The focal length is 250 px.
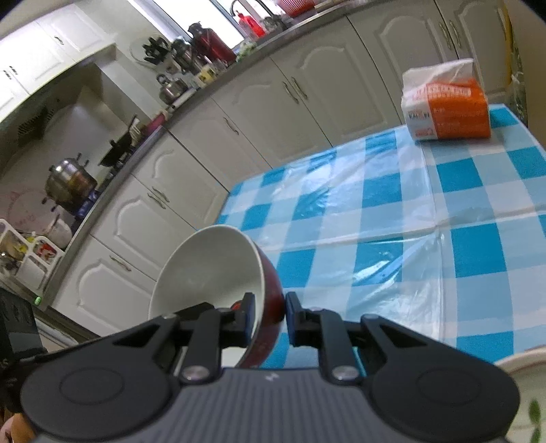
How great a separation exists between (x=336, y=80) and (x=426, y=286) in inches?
41.15

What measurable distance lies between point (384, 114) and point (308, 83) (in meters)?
0.377

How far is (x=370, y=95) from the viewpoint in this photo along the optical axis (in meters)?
0.945

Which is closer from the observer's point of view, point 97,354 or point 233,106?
point 97,354

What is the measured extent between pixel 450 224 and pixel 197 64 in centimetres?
161.0

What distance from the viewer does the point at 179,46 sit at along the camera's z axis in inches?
45.93

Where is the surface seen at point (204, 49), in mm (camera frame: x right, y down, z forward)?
(-400, -1117, 1166)

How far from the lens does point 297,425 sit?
0.039m

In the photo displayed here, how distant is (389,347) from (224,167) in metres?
1.556

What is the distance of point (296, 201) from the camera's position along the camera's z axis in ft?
1.289

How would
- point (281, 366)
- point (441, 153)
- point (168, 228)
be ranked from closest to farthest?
point (281, 366)
point (441, 153)
point (168, 228)

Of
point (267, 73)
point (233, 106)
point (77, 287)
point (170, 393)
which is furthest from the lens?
point (233, 106)

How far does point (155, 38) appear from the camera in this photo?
117.4 cm

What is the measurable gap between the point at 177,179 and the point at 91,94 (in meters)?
1.093

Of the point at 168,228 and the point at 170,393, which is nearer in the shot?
the point at 170,393

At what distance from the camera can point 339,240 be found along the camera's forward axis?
0.296 metres

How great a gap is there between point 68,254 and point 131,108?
116.4 cm

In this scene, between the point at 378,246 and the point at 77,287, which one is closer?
the point at 378,246

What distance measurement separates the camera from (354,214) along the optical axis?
307mm

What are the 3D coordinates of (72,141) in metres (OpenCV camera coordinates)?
(-1.370, -0.665, 1.251)

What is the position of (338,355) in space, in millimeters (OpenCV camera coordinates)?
(18, 32, 64)

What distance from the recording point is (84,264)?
89.8 cm

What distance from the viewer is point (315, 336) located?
9.1 centimetres
